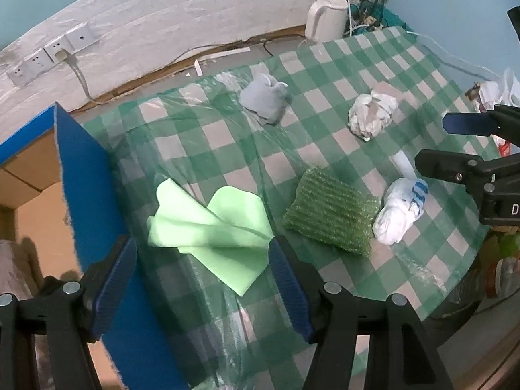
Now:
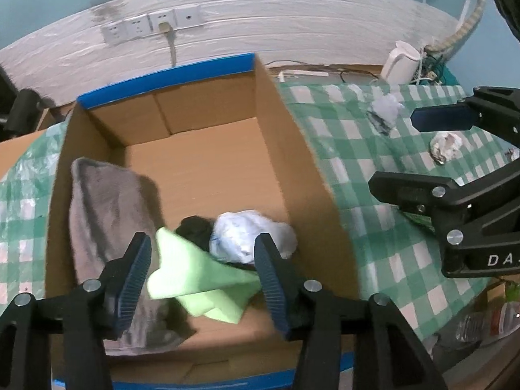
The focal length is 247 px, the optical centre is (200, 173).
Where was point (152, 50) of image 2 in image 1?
[60, 79]
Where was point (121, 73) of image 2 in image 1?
[41, 109]
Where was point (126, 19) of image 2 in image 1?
[26, 58]
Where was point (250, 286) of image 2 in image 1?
hidden
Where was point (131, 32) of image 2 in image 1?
[35, 69]
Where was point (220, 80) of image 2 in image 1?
[42, 138]
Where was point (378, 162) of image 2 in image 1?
[258, 168]
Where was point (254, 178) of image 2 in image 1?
hidden
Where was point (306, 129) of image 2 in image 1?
[150, 156]
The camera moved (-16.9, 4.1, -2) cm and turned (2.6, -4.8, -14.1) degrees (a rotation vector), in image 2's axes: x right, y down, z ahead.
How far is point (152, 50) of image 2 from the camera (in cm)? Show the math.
Match in image 1: (60, 79)
Lens distortion: too large to triangulate
Depth by eye ≈ 79.2 cm
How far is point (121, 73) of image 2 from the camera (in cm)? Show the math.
Match in image 1: (41, 109)
Lens distortion: too large to triangulate
Depth by eye ≈ 86.5 cm
